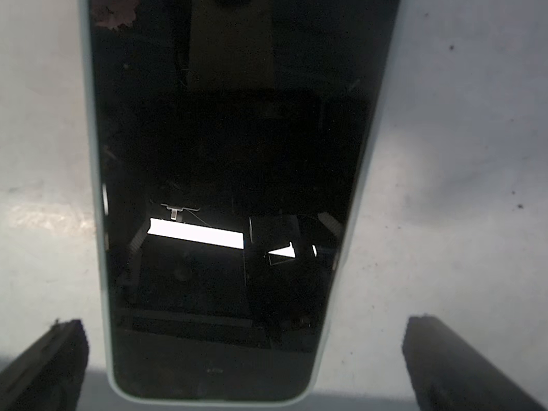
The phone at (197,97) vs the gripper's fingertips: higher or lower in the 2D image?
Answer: Higher.
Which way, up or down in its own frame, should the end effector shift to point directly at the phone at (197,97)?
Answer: Up.
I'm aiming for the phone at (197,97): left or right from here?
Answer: Left.
